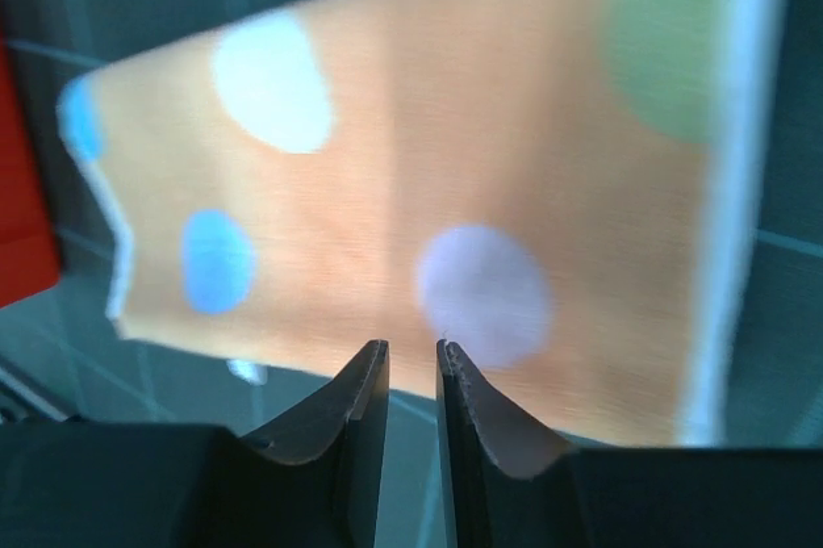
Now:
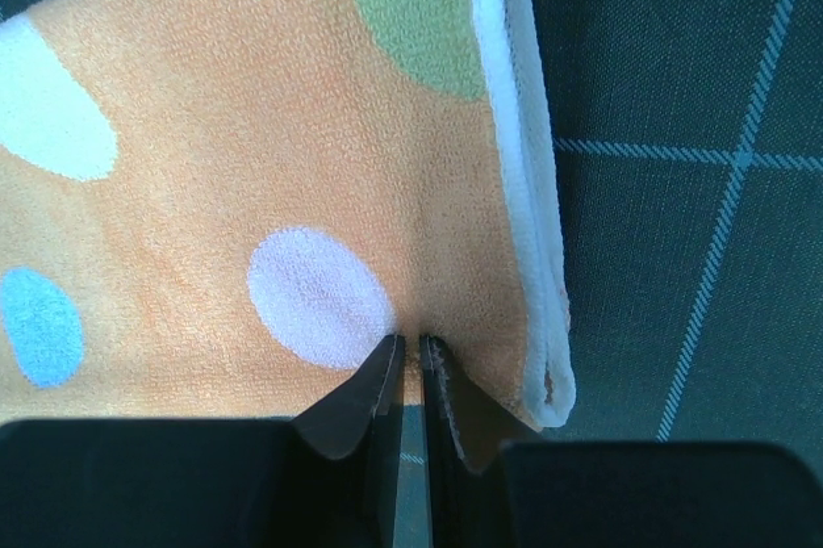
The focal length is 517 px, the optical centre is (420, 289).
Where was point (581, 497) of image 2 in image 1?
on the gripper
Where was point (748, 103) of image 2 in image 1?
out of view
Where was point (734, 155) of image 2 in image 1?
out of view
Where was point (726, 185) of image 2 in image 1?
out of view
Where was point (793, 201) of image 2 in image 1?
out of view
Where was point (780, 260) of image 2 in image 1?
out of view
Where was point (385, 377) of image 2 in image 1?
on the gripper
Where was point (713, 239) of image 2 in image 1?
out of view
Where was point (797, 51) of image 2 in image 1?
out of view
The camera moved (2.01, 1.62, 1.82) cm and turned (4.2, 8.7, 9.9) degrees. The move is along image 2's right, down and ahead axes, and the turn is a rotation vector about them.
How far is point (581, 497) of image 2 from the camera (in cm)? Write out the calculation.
In image 1: it moves with the camera, so can't triangulate
Depth by eye: about 3.2 cm
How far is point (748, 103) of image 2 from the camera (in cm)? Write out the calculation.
In image 1: out of view, so can't triangulate
Depth by eye: about 10.7 cm
